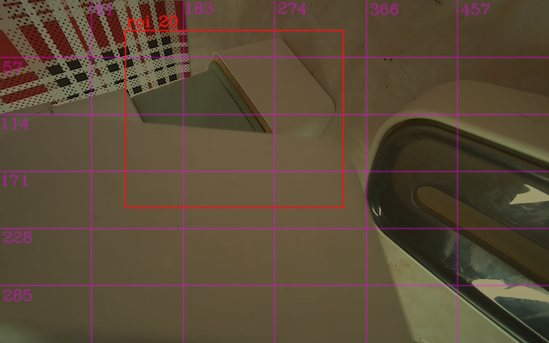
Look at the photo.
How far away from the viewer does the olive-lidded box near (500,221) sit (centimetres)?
13.6

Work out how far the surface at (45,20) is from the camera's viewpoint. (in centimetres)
42.5

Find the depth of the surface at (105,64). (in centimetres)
54.3

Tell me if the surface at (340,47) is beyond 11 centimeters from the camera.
yes

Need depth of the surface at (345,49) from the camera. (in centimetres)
24.5

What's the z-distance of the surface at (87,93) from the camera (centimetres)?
56.2

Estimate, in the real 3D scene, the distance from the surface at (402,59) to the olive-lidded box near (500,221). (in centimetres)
13.8

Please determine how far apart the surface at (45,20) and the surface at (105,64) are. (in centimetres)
12.2

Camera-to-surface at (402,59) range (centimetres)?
20.5

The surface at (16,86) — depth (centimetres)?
46.3

